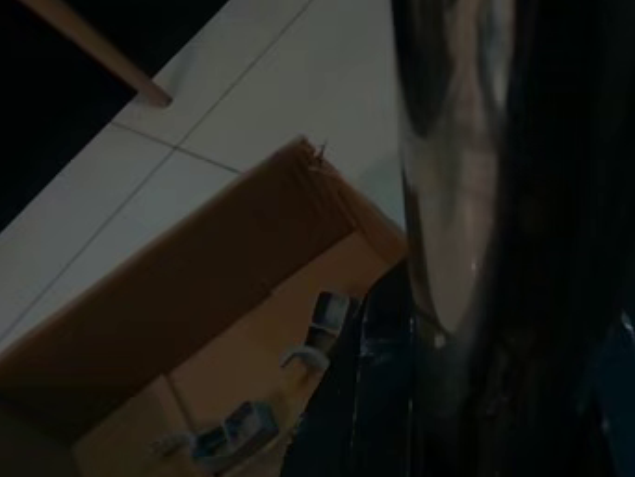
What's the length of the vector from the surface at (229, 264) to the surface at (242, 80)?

Approximately 402 mm

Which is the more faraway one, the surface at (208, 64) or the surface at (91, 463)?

The surface at (208, 64)

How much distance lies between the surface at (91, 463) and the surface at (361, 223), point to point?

Approximately 379 mm

